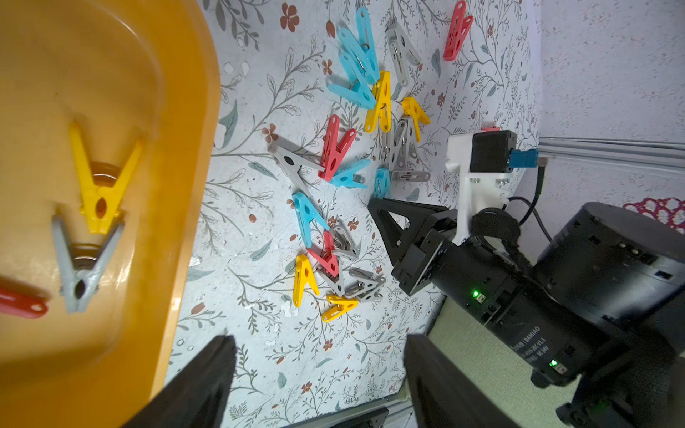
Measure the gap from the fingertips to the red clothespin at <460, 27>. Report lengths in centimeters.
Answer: Around 37.0 centimeters to the red clothespin at <460, 27>.
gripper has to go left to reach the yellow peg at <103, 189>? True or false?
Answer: true
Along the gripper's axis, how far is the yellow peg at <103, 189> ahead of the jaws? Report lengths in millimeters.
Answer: Still 63 millimeters.
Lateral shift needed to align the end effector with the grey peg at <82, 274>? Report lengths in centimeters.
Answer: 14.1 centimeters left, roughly.
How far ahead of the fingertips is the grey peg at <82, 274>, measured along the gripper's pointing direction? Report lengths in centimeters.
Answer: The grey peg at <82, 274>: 4.6 centimeters.
